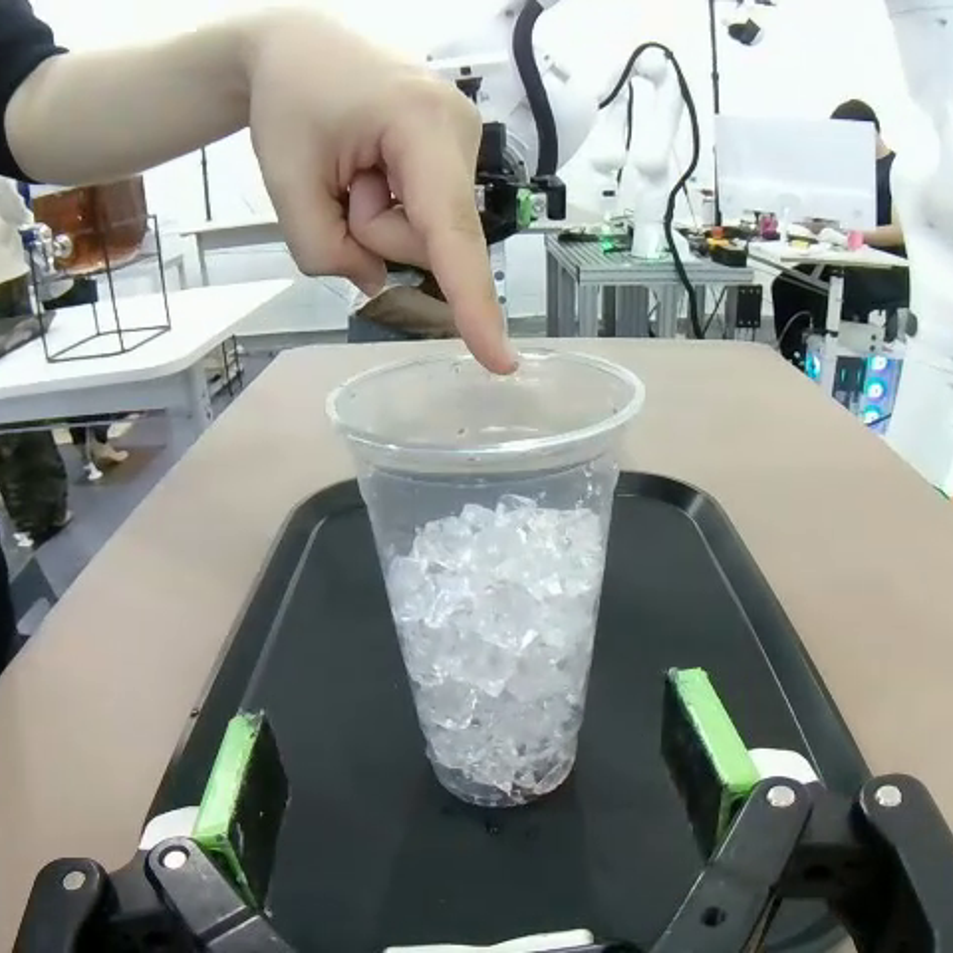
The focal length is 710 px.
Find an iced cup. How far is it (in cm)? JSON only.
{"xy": [487, 475], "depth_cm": 17.8}
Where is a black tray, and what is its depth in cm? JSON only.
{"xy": [386, 862], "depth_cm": 23.3}
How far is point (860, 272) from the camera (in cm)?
242.0
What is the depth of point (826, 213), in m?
2.081
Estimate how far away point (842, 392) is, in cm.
253.4
